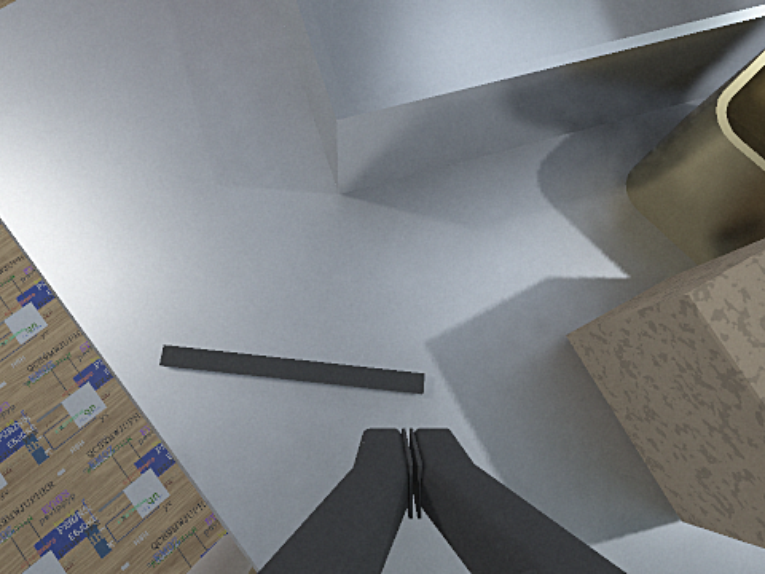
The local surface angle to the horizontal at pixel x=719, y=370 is 90°.
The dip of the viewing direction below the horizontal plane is 75°.
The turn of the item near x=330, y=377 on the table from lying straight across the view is 6°.
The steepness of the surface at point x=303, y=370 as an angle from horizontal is 1°.
